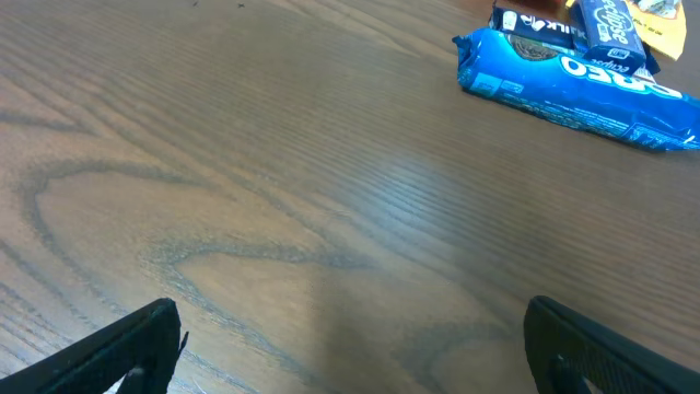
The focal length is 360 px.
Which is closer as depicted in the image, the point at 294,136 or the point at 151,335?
the point at 151,335

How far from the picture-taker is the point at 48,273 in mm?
180

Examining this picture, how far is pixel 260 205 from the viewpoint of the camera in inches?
8.28

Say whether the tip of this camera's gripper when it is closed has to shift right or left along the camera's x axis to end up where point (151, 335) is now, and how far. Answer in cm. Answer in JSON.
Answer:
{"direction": "left", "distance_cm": 4.5}

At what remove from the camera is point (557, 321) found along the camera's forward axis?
81mm

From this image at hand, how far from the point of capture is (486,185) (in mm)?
232

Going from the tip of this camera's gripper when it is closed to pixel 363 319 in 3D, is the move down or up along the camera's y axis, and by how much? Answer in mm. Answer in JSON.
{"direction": "down", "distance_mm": 29}

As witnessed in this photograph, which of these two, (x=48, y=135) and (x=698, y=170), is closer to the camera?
(x=48, y=135)

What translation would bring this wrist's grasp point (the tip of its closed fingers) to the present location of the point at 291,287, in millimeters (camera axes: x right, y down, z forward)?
(-29, 14, 93)

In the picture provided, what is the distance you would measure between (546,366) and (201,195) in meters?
0.188

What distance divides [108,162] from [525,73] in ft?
0.899

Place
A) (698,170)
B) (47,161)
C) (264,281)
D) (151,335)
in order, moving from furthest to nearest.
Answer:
(698,170)
(47,161)
(264,281)
(151,335)

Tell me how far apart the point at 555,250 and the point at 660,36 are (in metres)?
0.257

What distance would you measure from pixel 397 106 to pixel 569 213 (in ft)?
0.443

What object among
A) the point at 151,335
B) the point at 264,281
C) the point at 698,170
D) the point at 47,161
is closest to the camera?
the point at 151,335

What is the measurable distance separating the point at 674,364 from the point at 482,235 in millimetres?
156

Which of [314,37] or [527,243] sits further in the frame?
[314,37]

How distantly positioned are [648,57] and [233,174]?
34.0cm

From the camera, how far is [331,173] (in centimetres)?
22.6

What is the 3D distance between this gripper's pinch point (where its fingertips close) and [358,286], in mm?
98

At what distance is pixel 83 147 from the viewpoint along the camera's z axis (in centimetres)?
21.9

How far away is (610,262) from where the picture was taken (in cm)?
21.2

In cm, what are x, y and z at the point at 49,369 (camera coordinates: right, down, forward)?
(-5.0, 2.9, 5.9)

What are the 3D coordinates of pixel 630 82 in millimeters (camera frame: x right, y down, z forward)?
(189, -75, 234)

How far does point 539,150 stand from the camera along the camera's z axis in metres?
0.251

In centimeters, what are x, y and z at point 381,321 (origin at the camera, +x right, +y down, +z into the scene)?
(1.8, 6.5, 18.3)

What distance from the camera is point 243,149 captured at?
0.751ft
